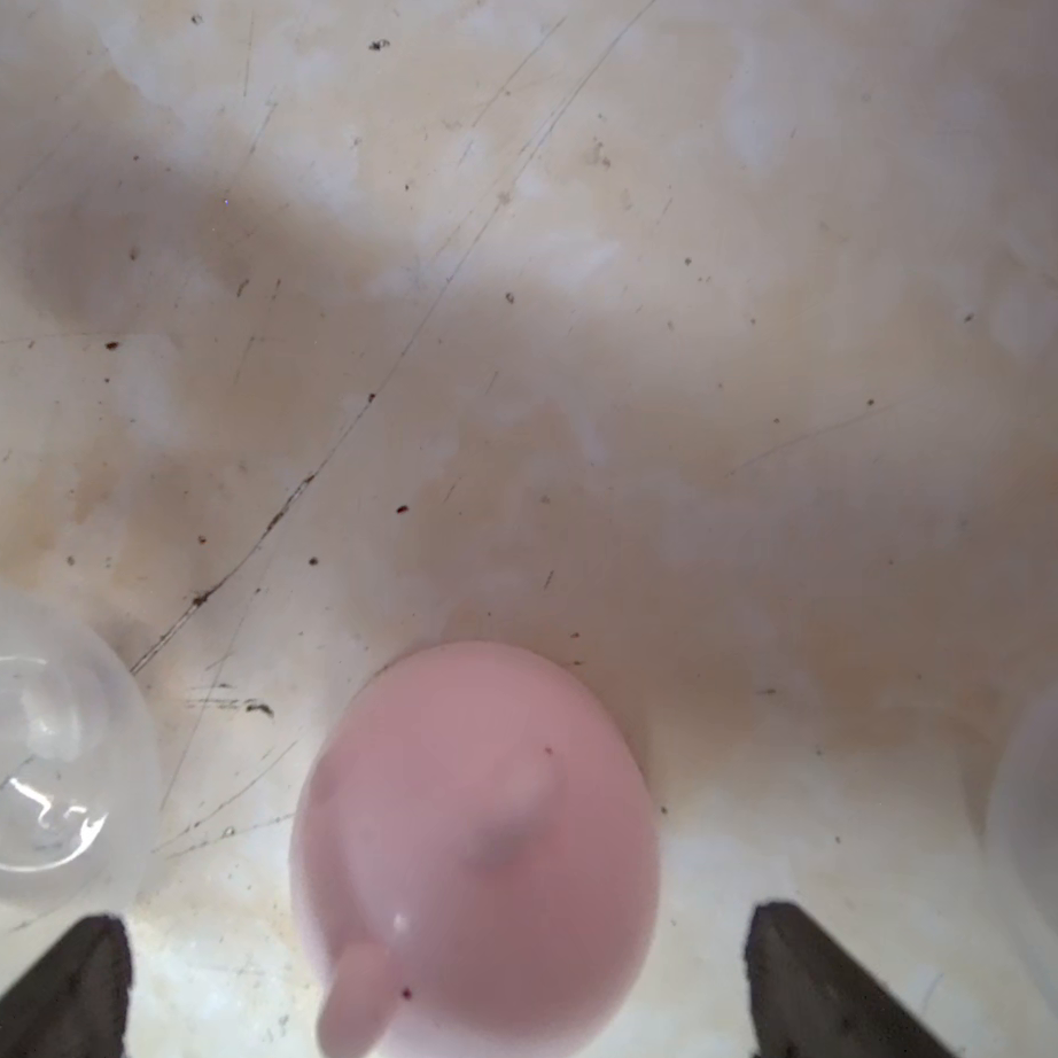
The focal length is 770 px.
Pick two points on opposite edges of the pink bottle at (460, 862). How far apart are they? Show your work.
Real size ≈ 6.1 cm
Endpoints: (293, 862), (658, 862)
Apparent size = 658 - 293 = 365 px
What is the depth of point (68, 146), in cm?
17.3
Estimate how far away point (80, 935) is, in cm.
8.8
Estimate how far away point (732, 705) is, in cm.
15.9
